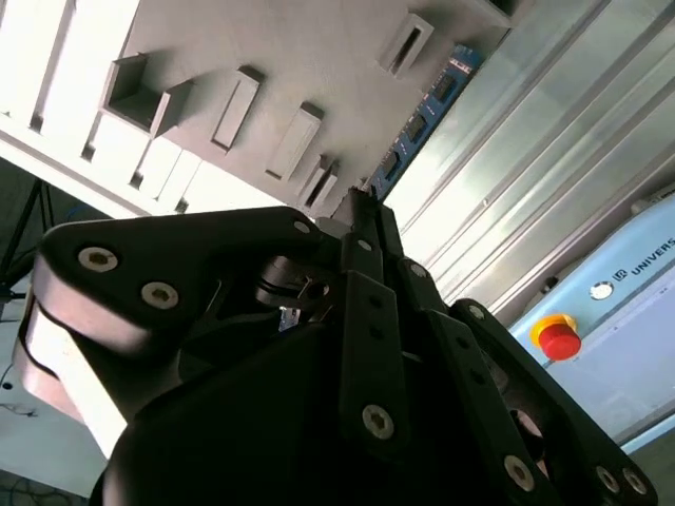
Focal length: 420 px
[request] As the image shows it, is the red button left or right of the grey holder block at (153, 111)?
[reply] right
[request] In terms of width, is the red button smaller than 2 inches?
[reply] yes
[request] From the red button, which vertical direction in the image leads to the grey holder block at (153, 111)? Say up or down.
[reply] up
